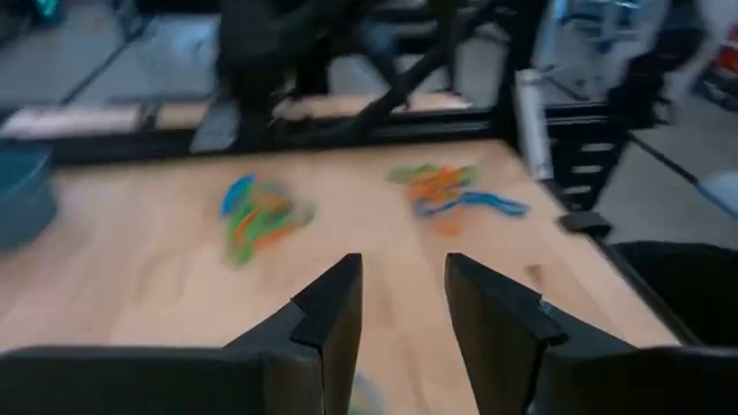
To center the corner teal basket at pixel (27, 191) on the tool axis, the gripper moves 353 mm left and 51 mm down.
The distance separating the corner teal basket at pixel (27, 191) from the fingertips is 437 mm.
